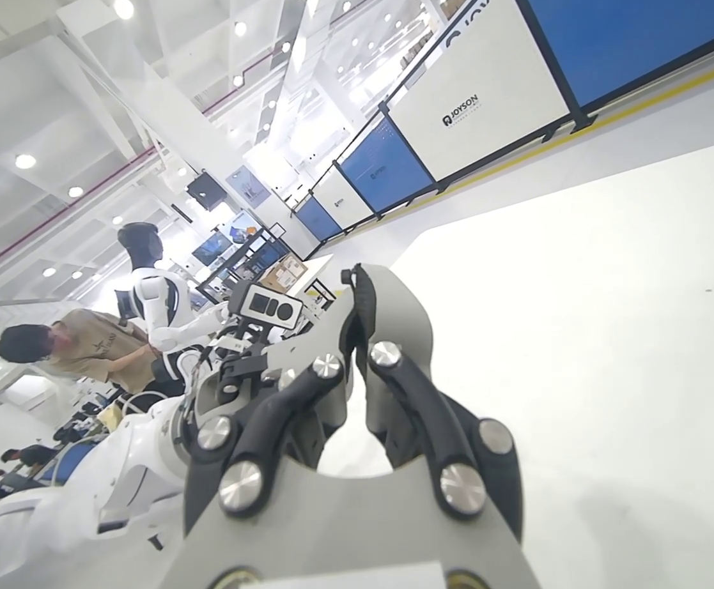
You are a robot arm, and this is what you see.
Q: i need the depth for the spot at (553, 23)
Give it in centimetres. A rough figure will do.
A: 169 cm
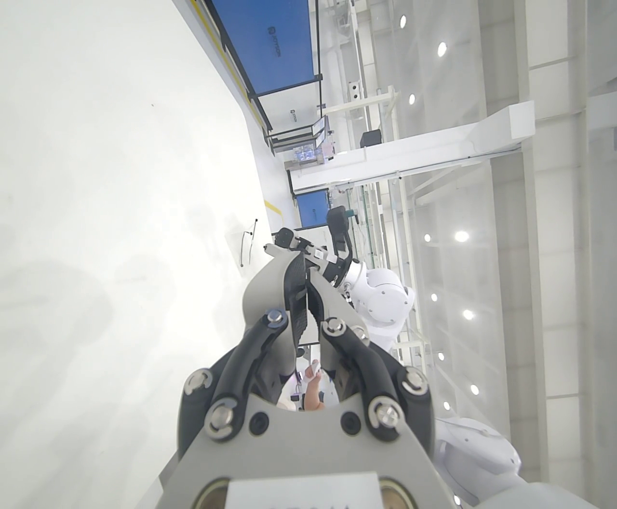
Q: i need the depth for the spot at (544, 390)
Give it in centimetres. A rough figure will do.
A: 241 cm
